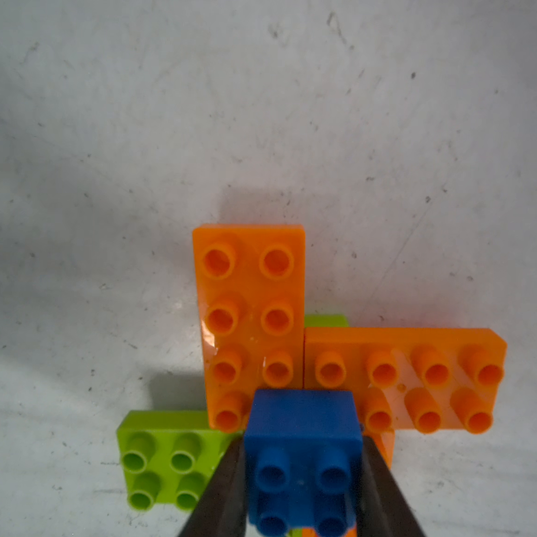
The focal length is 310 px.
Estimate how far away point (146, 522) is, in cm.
14.1
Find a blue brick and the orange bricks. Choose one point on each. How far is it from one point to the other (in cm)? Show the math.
Blue brick: at (302, 419), depth ≈ 8.7 cm
Orange bricks: at (250, 313), depth ≈ 9.1 cm
Offset across the image ≈ 3.1 cm
Depth offset = 9.1 − 8.7 = 0.4 cm
Straight-line distance = √(offset across the image² + depth offset²) = √(3.1² + 0.4²) = 3.1 cm
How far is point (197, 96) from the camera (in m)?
0.093
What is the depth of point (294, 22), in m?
0.088
